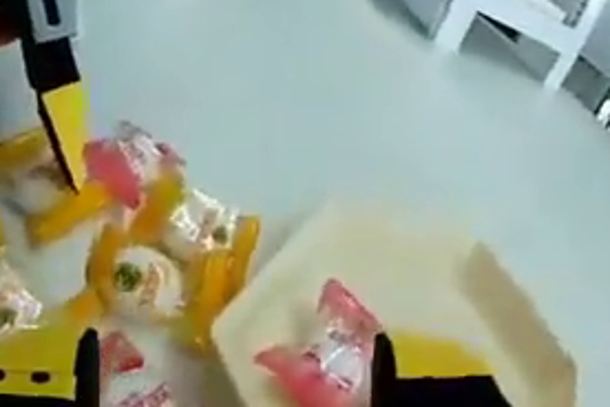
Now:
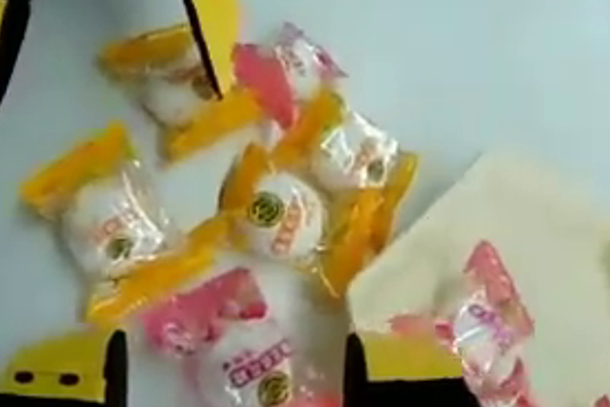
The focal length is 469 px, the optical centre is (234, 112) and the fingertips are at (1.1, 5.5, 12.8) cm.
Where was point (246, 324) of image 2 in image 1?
[127, 373]
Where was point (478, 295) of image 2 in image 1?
[335, 323]
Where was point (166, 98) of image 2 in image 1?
[29, 192]
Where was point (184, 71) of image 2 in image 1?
[42, 169]
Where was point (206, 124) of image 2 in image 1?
[65, 212]
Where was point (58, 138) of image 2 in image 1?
out of view
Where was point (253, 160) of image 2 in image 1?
[110, 238]
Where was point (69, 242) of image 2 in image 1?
out of view
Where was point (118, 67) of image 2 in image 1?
out of view
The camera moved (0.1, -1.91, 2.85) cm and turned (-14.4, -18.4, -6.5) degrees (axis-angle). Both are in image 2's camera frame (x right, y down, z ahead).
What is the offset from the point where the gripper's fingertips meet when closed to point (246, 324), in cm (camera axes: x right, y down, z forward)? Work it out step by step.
Match in image 1: (127, 373)
Lens distortion: too large to triangulate
Depth by eye ≈ 14.9 cm
Right of the camera ≈ 0.4 cm
Down from the camera ≈ 7.3 cm
From the fingertips = (right, down, depth) - fingertips = (0.4, 7.3, 14.9) - (1.1, 5.5, 12.8) = (-0.7, 1.8, 2.1) cm
If I closed now, would that point be between the fingertips? no
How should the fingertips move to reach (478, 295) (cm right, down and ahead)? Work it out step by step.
Match in image 1: (335, 323)
Lens distortion: too large to triangulate
Depth by eye ≈ 15.7 cm
Right of the camera ≈ 9.6 cm
Down from the camera ≈ 7.2 cm
From the fingertips = (right, down, depth) - fingertips = (9.6, 7.2, 15.7) - (1.1, 5.5, 12.8) = (8.5, 1.7, 2.9) cm
If I closed now, would that point be between the fingertips? no
